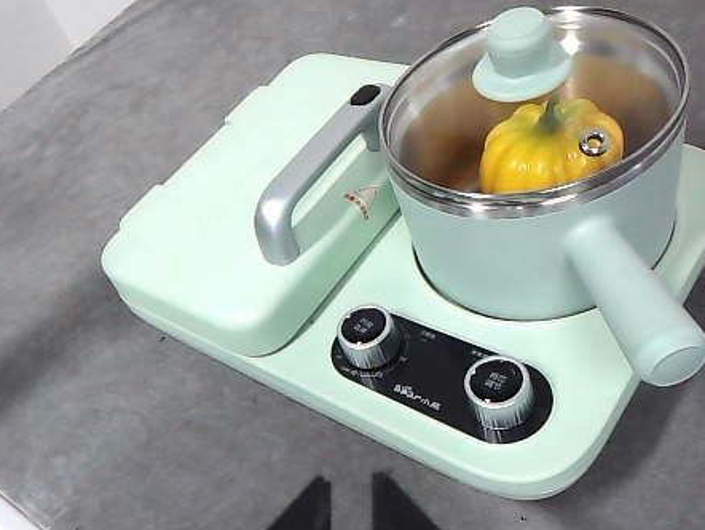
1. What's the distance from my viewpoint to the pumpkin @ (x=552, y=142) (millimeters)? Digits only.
399
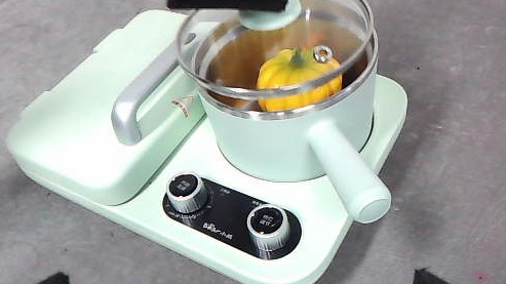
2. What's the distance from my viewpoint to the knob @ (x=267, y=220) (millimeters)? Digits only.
370
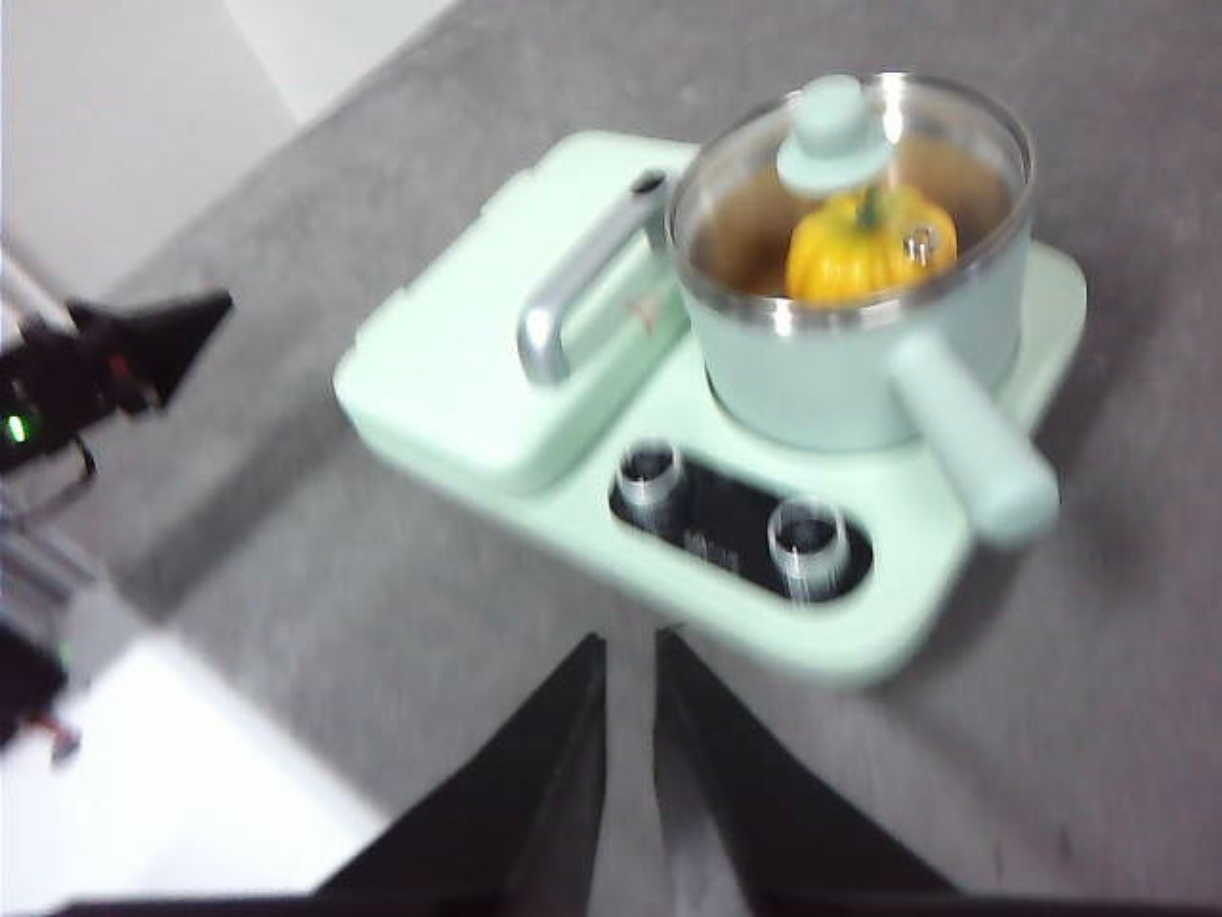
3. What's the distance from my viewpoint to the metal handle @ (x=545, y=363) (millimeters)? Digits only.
427
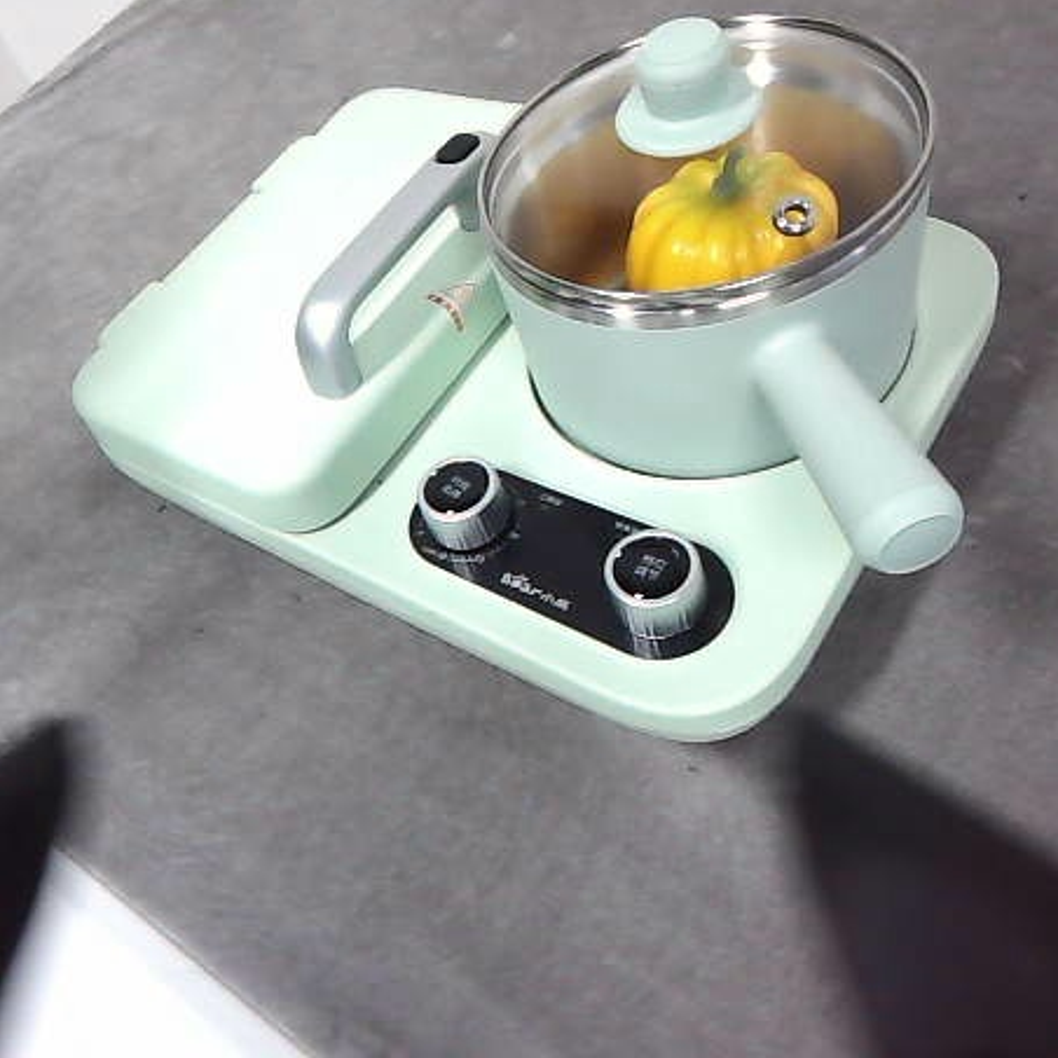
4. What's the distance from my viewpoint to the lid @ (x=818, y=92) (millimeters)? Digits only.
385
